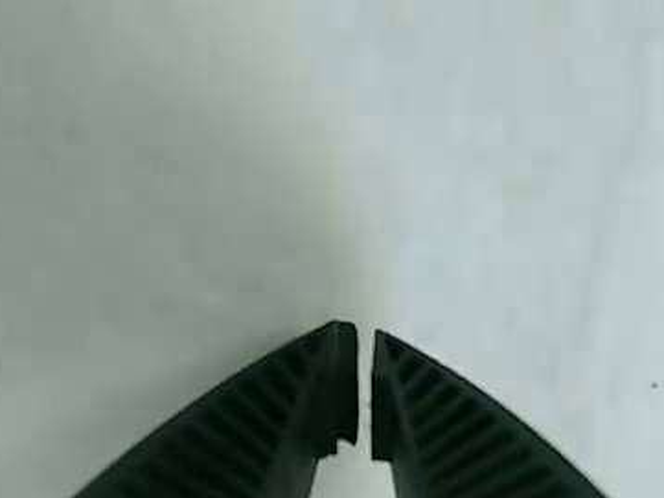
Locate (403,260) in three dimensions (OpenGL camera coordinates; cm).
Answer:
(1.1, -0.2, -12.6)

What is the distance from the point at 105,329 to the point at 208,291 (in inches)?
0.64

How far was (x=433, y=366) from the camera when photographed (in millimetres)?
112

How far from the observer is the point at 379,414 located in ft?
0.373

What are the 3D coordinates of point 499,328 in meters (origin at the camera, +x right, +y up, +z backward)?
(0.026, -0.012, -0.128)

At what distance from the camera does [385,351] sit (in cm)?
11.7

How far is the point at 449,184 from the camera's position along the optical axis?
0.124 meters

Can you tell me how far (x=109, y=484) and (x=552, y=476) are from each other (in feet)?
0.163

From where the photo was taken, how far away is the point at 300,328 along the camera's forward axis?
5.03 inches

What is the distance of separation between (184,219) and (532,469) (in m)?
0.062

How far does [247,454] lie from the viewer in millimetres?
100

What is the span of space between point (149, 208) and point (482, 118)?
0.167 ft

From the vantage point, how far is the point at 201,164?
0.123 metres

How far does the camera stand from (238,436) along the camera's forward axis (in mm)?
103

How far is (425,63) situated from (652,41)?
3.4 cm

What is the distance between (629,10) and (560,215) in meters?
0.032

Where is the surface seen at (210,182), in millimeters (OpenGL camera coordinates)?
(-18, 10, -124)

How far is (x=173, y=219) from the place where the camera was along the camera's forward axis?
0.125 meters
